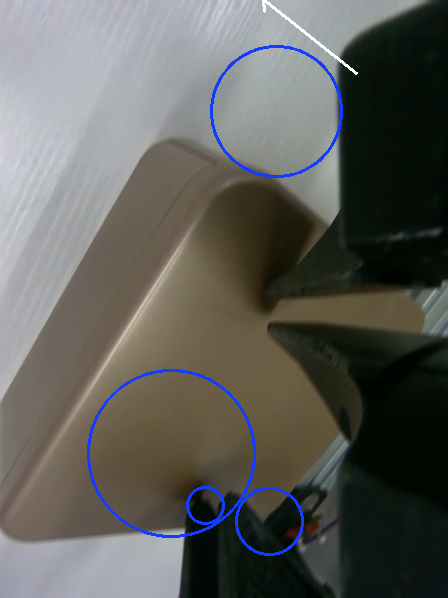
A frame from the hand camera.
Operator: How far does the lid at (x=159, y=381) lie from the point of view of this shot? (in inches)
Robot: 5.7
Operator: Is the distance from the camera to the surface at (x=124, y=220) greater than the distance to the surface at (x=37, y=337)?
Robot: no
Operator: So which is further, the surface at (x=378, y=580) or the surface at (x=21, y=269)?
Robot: surface at (x=21, y=269)
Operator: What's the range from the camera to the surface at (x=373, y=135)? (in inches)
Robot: 1.3
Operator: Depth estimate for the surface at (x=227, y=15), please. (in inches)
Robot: 5.9
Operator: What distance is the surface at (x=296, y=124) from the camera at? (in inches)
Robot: 7.4
